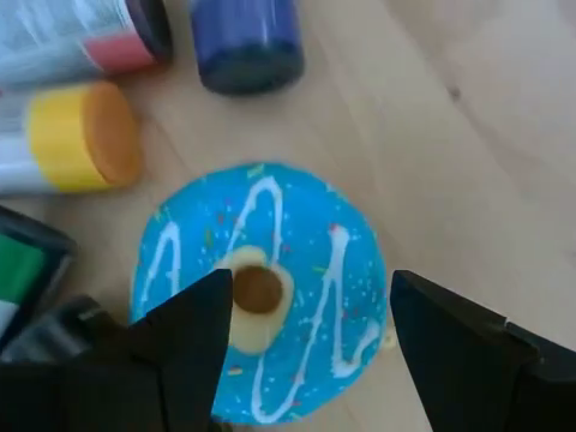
The blue-iced donut at column 261, row 294, left or right of the fingertips, and how much? (Unit: mm) Tell me briefly.
=> For the blue-iced donut at column 261, row 294: 14 millimetres left.
From where this photo was taken, how far away is the blue-iced donut at column 261, row 294? (Unit: mm) Tell me briefly.
=> Looks like 119 millimetres.
